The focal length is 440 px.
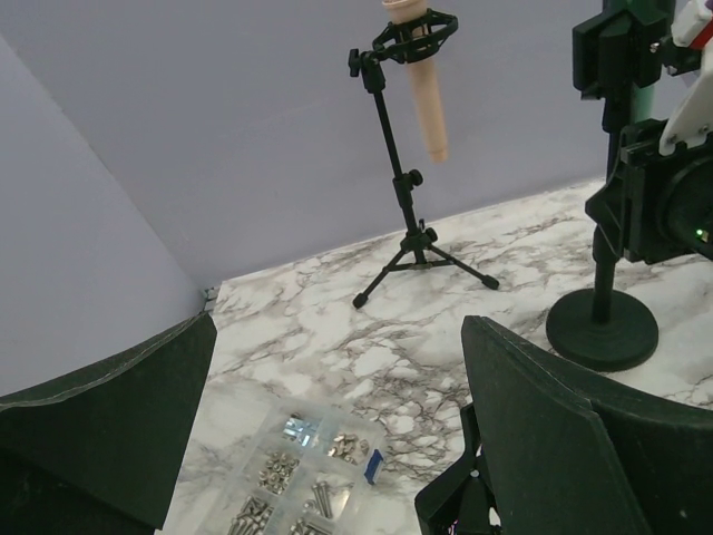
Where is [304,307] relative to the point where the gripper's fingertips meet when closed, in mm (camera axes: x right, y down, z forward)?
(-76, 33, 513)

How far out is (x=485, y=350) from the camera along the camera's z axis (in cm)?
12.2

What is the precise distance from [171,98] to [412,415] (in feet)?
1.69

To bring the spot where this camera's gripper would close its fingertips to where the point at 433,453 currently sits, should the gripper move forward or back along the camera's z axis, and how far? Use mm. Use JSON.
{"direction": "forward", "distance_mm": 288}

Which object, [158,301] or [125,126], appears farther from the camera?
[158,301]

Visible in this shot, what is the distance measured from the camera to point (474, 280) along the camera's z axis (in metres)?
0.60

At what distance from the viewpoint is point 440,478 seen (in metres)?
0.20

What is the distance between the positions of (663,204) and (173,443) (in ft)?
1.02

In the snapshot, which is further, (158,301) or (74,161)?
(158,301)

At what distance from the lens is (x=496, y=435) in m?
0.11

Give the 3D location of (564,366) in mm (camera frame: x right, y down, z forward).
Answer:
(45, 21, 96)

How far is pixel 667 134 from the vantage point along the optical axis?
0.27m

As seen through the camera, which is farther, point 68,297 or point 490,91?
point 490,91

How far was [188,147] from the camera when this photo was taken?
2.080 ft

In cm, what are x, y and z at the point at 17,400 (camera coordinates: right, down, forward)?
(-6.2, 2.3, 7.8)

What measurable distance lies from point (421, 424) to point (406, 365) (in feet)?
0.27

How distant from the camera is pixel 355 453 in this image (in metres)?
0.46

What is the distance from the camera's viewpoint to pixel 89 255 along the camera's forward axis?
0.56 meters

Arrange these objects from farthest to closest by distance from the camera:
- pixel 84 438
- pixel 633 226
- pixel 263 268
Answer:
pixel 263 268
pixel 633 226
pixel 84 438

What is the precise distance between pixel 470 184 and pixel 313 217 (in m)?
0.26

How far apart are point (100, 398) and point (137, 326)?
1.939 feet

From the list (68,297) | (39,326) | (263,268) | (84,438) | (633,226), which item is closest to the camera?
(84,438)

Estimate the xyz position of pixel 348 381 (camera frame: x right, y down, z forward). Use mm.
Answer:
(-14, 133, 535)

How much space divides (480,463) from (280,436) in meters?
0.34

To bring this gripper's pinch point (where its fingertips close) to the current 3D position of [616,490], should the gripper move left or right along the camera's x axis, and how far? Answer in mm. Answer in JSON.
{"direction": "right", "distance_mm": 43}

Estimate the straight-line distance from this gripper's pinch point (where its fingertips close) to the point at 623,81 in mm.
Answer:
282

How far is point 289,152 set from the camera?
0.65 metres
